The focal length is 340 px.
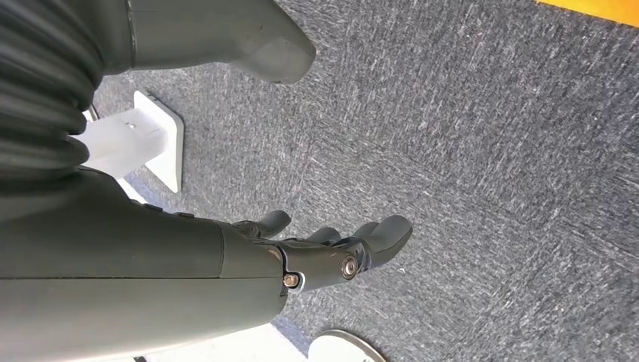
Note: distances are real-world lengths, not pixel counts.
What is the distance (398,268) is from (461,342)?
211mm

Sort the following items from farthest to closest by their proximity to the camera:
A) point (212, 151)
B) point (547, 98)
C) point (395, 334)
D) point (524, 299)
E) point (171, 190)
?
point (171, 190)
point (212, 151)
point (395, 334)
point (524, 299)
point (547, 98)

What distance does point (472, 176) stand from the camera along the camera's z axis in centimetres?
60.2

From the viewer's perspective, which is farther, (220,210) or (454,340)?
(220,210)

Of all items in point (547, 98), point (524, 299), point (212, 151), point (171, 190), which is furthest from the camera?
point (171, 190)

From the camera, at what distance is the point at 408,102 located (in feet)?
2.093

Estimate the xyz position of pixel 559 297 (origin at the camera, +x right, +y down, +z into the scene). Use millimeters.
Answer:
(417, 205, 580)

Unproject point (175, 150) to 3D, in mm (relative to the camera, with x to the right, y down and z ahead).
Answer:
(-517, -105, 1210)

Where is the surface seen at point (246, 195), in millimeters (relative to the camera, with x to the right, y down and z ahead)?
(-239, 53, 1108)

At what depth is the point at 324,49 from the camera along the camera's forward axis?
0.719 m

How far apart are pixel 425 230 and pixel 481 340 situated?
26.8 cm

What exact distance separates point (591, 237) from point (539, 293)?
0.475 feet

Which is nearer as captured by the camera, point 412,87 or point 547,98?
point 547,98

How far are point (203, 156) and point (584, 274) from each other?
42.77 inches

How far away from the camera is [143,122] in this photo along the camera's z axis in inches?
47.47

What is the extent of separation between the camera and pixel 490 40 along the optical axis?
516 millimetres

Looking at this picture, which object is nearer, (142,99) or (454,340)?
(454,340)

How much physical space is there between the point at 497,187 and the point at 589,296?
0.227 m

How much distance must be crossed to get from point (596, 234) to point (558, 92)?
226mm

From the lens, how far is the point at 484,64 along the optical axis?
53.2cm

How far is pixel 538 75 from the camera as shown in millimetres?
489

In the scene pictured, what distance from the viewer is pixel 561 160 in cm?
50.5

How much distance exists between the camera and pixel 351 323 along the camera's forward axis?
38.42 inches
